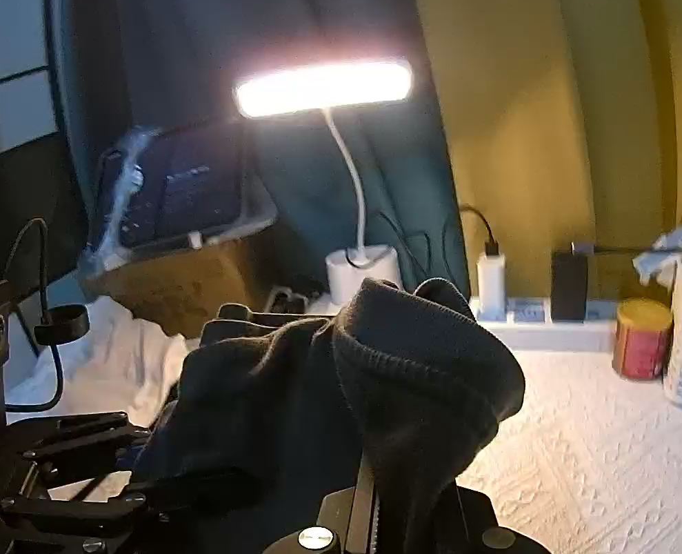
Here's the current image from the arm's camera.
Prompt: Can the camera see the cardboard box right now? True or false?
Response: True.

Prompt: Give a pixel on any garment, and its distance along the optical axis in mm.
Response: (429, 376), 86 millimetres

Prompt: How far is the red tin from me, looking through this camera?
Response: 311 millimetres.

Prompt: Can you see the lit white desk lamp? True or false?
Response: True.

